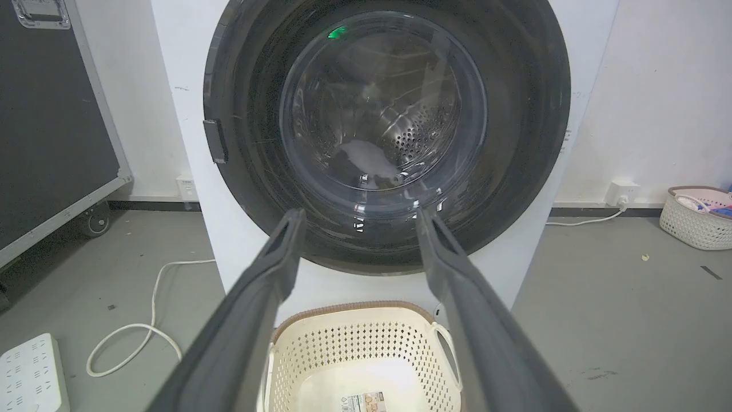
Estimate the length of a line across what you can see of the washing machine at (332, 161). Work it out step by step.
True size ~ 60.1 cm
Opposite edges: (190, 161), (567, 161)
Size in pixels = 567 - 190 = 377 px
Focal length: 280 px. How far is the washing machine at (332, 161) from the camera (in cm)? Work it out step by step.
Depth = focal length * true size / size in pixels = 280 * 60.1 / 377 = 44.6 cm
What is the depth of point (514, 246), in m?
0.516
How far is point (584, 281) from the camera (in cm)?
81.1
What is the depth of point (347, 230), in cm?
47.0
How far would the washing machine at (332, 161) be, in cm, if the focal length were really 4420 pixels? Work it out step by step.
Depth = focal length * true size / size in pixels = 4420 * 60.1 / 377 = 704.6 cm
